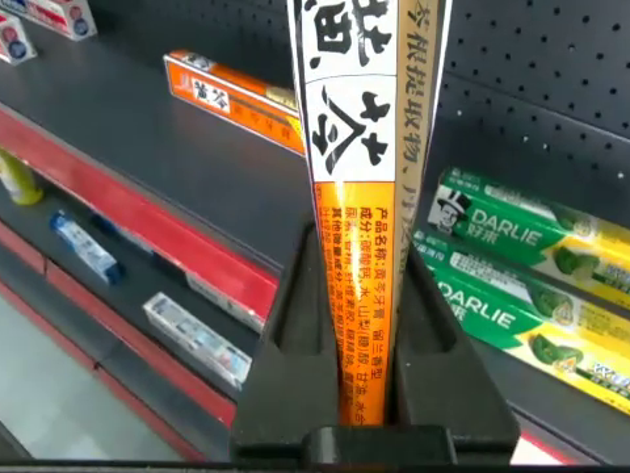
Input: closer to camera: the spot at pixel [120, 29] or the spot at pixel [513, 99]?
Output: the spot at pixel [513, 99]
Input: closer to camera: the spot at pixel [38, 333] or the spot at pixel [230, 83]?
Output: the spot at pixel [230, 83]
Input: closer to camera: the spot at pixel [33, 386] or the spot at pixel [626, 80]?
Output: the spot at pixel [626, 80]
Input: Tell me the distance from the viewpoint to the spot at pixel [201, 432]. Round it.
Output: 0.92 m
